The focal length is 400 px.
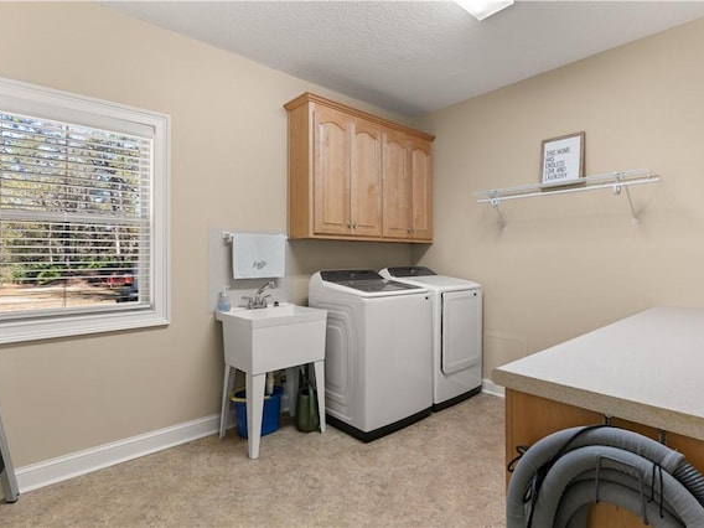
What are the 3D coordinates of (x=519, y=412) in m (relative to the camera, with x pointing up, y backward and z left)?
(-0.38, -1.01, -0.43)

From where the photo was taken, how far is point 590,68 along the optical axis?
2.69 metres

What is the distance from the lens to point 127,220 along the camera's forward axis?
237 cm

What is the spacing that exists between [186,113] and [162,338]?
1.40 metres

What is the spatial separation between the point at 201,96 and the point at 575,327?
9.78ft

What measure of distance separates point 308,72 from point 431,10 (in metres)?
1.08

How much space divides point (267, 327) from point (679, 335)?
1.93 meters

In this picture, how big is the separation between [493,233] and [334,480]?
2.21m

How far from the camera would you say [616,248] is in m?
2.58

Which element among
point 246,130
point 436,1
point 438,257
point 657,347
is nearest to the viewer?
point 657,347

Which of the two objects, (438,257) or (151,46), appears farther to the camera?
(438,257)

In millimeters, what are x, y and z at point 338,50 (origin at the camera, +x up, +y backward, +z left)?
(1408, -2643, 82)

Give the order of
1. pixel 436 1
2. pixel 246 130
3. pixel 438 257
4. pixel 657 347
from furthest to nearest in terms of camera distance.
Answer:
pixel 438 257 > pixel 246 130 > pixel 436 1 > pixel 657 347

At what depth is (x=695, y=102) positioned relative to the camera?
226cm

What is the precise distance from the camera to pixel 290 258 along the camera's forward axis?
307 centimetres

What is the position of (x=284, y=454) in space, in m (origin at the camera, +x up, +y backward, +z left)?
(-1.11, -2.35, 0.39)

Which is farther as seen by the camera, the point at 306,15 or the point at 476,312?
the point at 476,312

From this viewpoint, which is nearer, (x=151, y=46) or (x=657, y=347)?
(x=657, y=347)

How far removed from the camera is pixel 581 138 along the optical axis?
8.98 feet

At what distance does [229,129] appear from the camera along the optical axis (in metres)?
2.72

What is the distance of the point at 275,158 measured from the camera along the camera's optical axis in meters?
2.96

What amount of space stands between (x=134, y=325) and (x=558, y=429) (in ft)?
7.36

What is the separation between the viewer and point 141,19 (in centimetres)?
236
